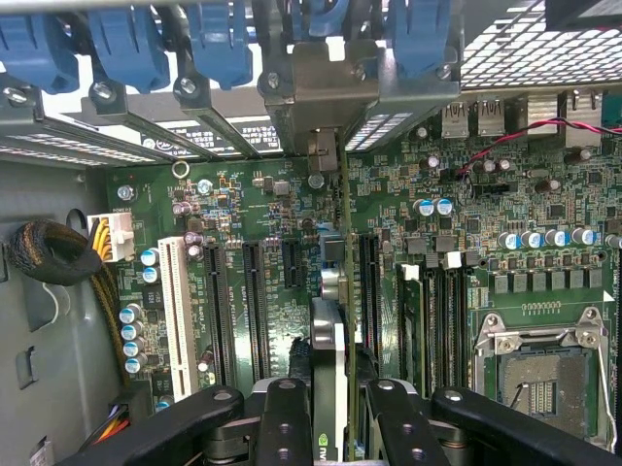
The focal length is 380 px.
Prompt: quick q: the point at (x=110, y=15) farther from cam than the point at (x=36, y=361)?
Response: no

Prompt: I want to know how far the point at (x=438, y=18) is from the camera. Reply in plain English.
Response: 7.6cm or so.

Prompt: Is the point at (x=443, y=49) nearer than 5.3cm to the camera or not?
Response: no

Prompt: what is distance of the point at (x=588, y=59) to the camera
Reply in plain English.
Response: Its depth is about 13.4cm.

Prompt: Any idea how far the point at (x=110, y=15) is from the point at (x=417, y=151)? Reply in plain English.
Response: Roughly 15.9cm.

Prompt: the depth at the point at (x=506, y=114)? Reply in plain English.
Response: The point at (x=506, y=114) sits about 18.6cm away.

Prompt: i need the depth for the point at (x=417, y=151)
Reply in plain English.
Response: 20.1cm.

